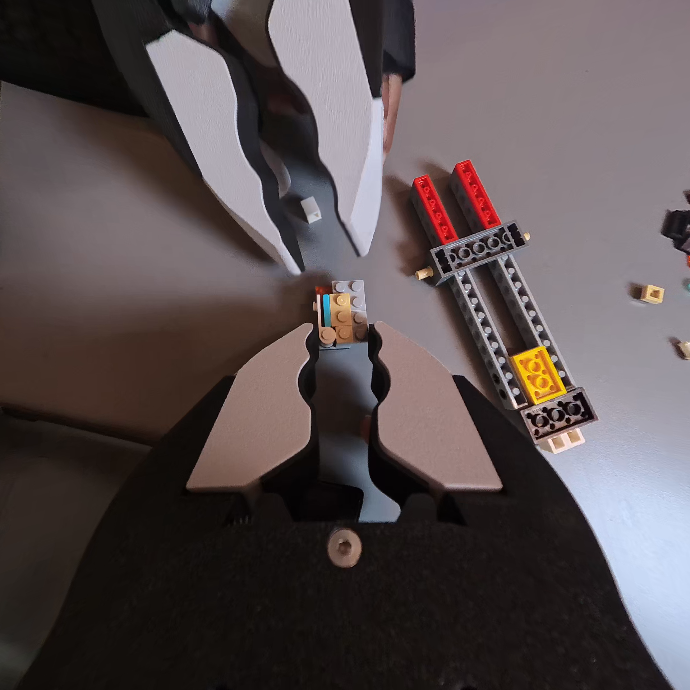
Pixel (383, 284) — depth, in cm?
I'd estimate 16.0 cm.
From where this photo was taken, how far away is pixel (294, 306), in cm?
Estimated at 15.9 cm.
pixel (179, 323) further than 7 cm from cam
Yes
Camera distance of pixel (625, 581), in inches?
5.4 in from the camera.
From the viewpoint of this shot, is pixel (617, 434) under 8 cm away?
No
